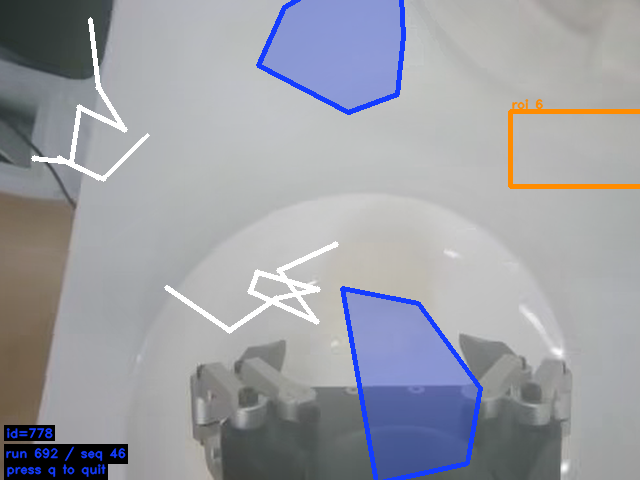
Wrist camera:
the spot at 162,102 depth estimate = 12 inches
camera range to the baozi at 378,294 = 12 inches
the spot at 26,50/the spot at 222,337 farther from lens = The spot at 26,50
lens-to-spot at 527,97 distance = 13 inches
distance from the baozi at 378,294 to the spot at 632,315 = 9 inches
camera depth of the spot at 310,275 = 12 inches
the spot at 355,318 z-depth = 12 inches
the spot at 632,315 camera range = 14 inches
